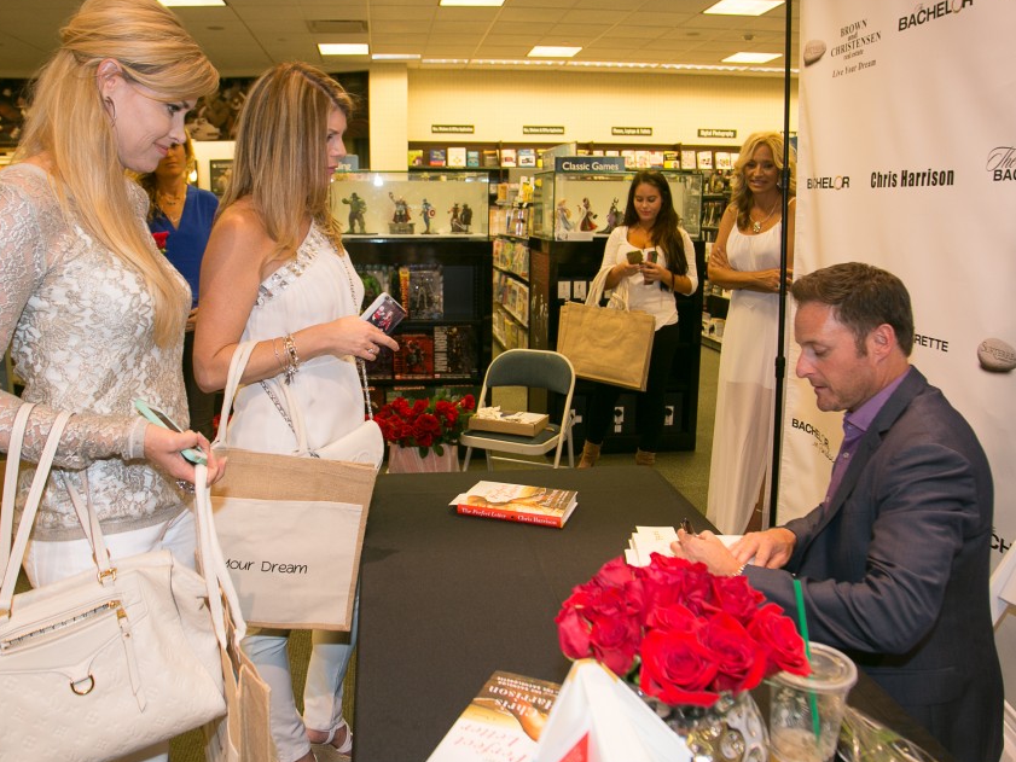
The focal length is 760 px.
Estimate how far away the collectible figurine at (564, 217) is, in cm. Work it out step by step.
Edges: (564, 199), (564, 239)
Real span ≈ 26.4 cm
Span in pixels = 239 - 199 = 40 px
Distance from the camera = focal length * real span / span in pixels = 760 * 26.4 / 40 = 501.6 cm
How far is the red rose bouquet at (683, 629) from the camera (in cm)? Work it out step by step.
Edges: (566, 599), (810, 672)
Real span ≈ 26.6 cm
Span in pixels = sqrt((810 - 566)^2 + (672 - 599)^2) = 255 px
Distance from the camera = focal length * real span / span in pixels = 760 * 26.6 / 255 = 79.3 cm
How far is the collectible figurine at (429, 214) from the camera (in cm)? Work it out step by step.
Edges: (428, 200), (428, 234)
Real span ≈ 20.9 cm
Span in pixels = 234 - 200 = 34 px
Distance from the camera = focal length * real span / span in pixels = 760 * 20.9 / 34 = 467.2 cm
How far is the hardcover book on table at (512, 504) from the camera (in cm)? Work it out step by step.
Edges: (457, 495), (574, 511)
Real span ≈ 27.9 cm
Span in pixels = sqrt((574 - 457)^2 + (511 - 495)^2) = 118 px
Distance from the camera = focal length * real span / span in pixels = 760 * 27.9 / 118 = 179.7 cm
